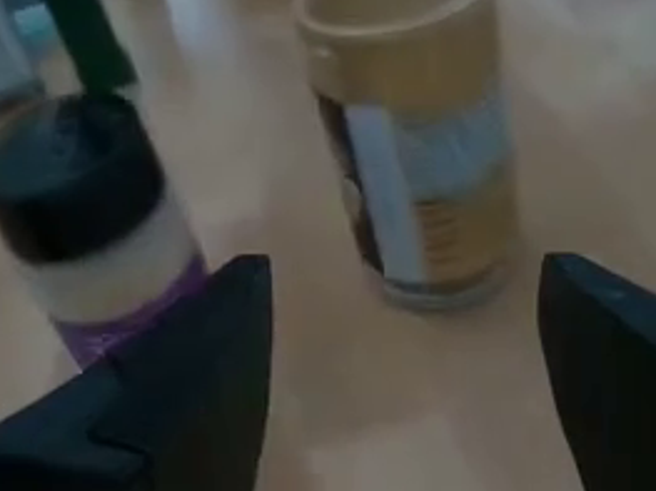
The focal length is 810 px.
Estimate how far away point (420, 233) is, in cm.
25.6
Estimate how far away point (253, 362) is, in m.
0.089
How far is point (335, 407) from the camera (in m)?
0.257
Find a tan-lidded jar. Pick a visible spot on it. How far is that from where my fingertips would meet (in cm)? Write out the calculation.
Where the fingertips would meet: at (407, 281), depth ≈ 10.9 cm
Tan-lidded jar: at (397, 11), depth ≈ 23.2 cm
Forward = object depth − fingertip depth = 23.2 − 10.9 = 12.3 cm
Right of the fingertips ≈ 0.9 cm
Down from the fingertips ≈ -5.7 cm
Straight-line distance = √(forward² + right² + down²) = √(12.3² + 0.9² + (-5.7)²) = 13.6 cm
